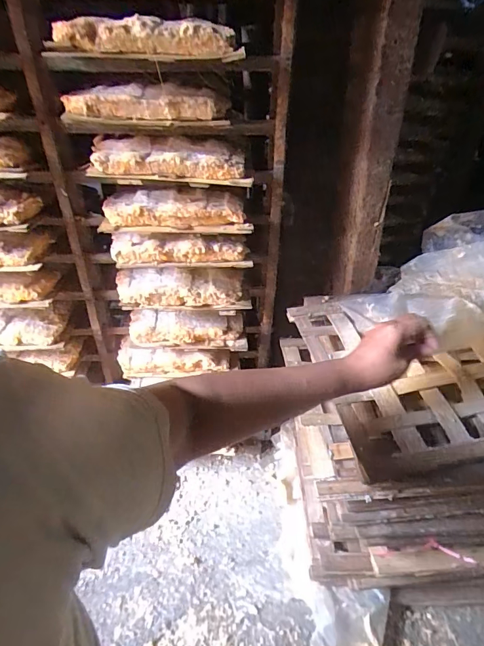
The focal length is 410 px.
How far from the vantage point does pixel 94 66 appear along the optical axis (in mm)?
533

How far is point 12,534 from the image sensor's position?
172mm

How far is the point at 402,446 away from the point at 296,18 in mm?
568

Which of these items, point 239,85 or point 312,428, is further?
point 312,428

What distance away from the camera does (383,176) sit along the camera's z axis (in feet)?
2.27

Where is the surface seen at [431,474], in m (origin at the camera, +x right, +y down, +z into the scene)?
(0.238, 0.189, 0.513)

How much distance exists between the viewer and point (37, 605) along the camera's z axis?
7.18 inches

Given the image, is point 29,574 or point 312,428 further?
point 312,428

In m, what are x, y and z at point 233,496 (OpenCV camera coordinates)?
(-0.019, 0.405, 0.958)

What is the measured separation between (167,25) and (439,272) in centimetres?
57.9

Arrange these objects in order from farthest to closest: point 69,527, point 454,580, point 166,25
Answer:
point 454,580 > point 166,25 > point 69,527

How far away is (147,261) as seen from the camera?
0.66 metres

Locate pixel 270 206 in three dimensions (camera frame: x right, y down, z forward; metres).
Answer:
(0.048, -0.195, 0.688)

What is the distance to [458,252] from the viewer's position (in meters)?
0.77

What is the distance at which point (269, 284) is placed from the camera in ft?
2.51

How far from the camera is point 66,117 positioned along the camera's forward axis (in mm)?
555

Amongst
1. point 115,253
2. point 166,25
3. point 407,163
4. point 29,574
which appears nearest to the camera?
point 29,574

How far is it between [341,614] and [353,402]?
0.45 metres

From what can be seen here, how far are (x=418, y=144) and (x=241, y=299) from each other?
1008mm

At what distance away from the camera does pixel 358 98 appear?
65.5 centimetres

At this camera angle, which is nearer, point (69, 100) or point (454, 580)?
point (69, 100)

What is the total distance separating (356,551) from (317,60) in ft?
2.65

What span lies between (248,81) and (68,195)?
32.6cm
